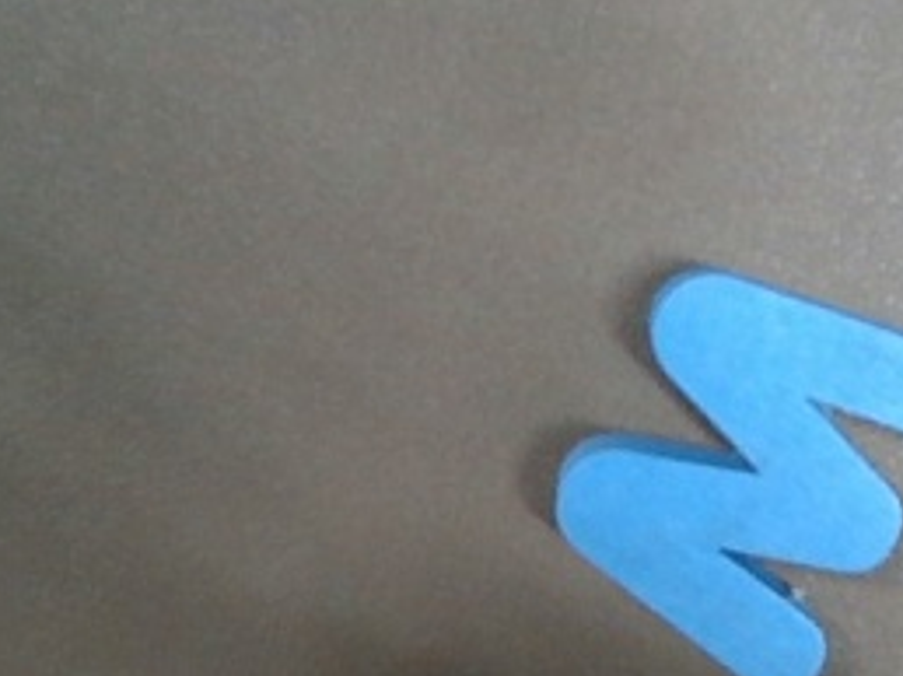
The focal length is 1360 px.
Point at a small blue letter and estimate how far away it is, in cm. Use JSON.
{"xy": [684, 523], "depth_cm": 13.3}
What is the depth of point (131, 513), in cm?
13.9
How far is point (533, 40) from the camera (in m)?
0.13
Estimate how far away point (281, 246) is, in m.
0.14
